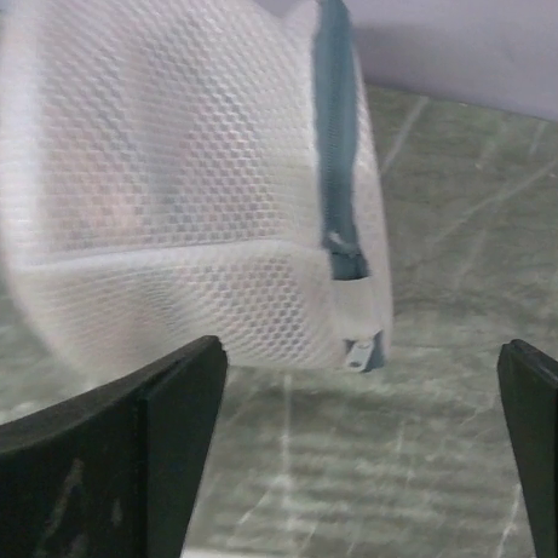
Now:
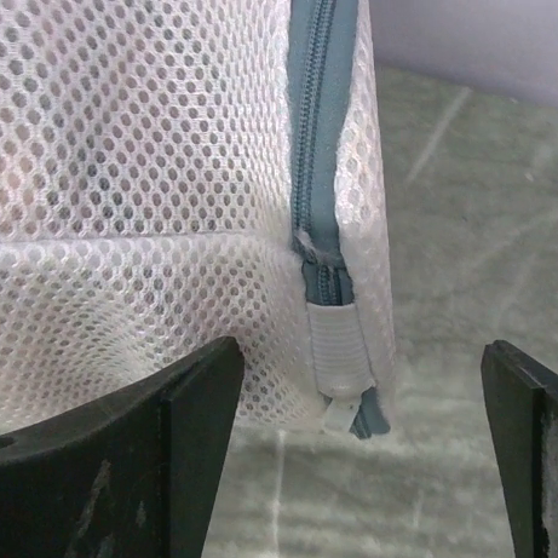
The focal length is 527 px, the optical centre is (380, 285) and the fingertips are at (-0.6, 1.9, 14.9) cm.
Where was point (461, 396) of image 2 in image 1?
[431, 345]
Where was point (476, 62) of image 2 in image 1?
[431, 76]
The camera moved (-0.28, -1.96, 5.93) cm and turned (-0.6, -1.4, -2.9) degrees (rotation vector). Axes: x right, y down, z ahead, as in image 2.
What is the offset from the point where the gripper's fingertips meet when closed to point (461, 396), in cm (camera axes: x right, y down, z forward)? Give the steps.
Match in image 1: (431, 345)
Lens distortion: small
With the camera's turn undone = (431, 345) rotated by (0.6, 1.4, 2.9) degrees = (441, 342)
Parallax in y = 342 − 396 = -54 px
Pixels from centre = 342 − 285 = 57 px
Depth = (focal length × move down − pixels from centre × move ahead) / parallax = (527 × (-1.96) − 57 × 5.93) / (-54) = (-1032.92 − 338.01) / (-54) = -1370.93 / (-54) = 25.4 cm
Right of the camera = (x − centre x) × depth / focal length = (461 − 380) × 25.4 / 527 = 3.9 cm
Down from the camera = (y − centre y) × depth / focal length = (396 − 285) × 25.4 / 527 = 5.3 cm
Offset = (right, down, depth) − fingertips = (3.9, 5.3, 25.4) − (-0.6, 1.9, 14.9) = (4.5, 3.4, 10.5) cm
Between the fingers? no
